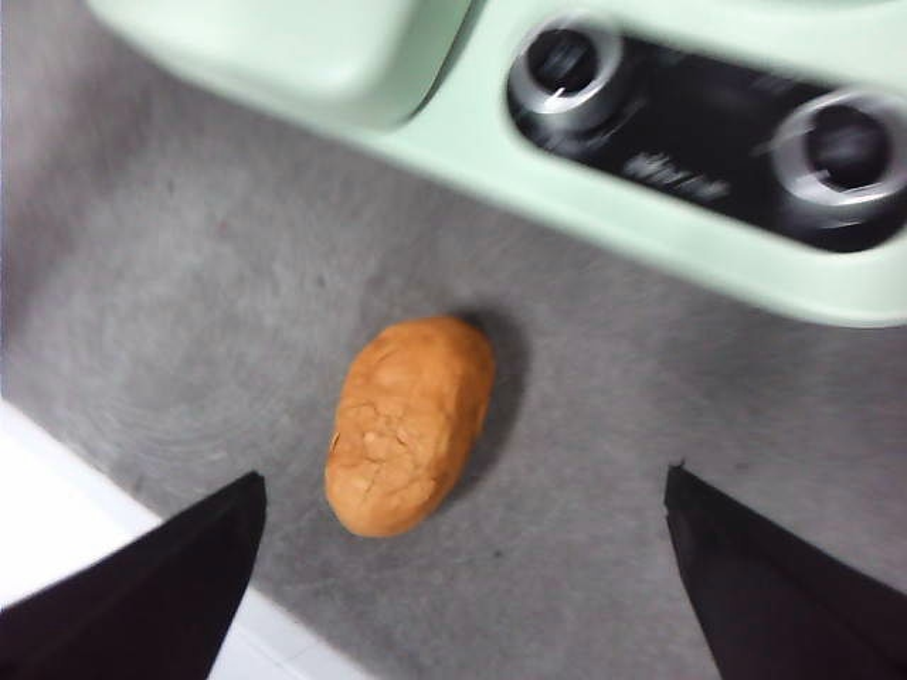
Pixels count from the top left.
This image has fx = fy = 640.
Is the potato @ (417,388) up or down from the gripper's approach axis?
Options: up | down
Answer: down
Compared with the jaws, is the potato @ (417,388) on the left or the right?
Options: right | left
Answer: left
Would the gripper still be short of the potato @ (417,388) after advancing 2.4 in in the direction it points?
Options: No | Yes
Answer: Yes
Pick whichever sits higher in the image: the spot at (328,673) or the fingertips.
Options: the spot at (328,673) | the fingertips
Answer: the fingertips
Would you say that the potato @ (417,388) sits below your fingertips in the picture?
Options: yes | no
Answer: no
